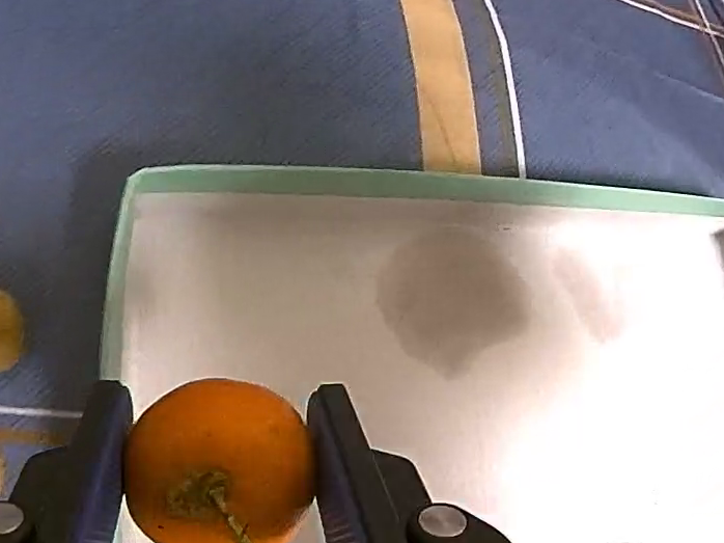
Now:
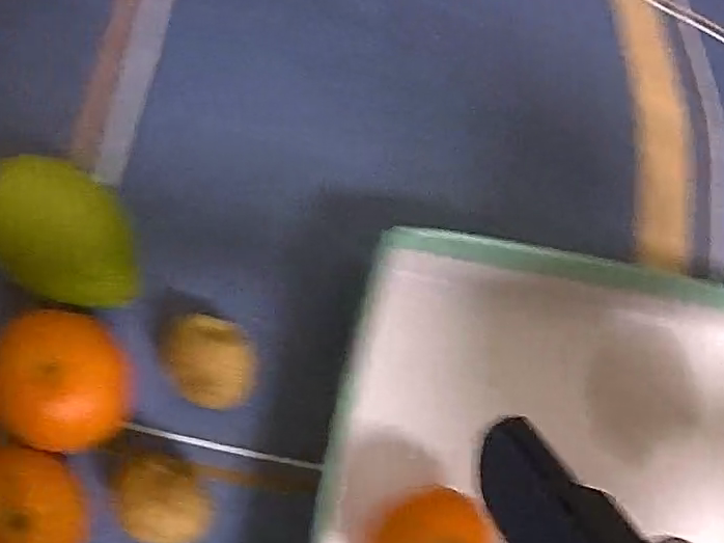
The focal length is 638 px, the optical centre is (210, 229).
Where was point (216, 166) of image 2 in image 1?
out of view
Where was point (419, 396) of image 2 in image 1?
[195, 332]
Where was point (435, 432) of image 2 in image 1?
[219, 364]
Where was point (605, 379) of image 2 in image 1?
[405, 291]
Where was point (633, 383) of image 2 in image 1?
[440, 291]
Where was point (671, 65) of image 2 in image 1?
out of view
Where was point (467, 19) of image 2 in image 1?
out of view
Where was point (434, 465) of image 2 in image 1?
hidden
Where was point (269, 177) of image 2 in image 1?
[29, 150]
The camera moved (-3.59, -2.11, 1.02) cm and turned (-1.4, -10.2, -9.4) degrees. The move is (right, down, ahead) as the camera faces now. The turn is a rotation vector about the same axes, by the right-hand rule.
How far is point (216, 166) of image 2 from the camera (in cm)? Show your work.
In image 1: out of view, so can't triangulate
Depth ≈ 20.1 cm
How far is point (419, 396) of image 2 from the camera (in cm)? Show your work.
In image 1: (195, 332)
Lens distortion: too large to triangulate
Depth ≈ 17.7 cm
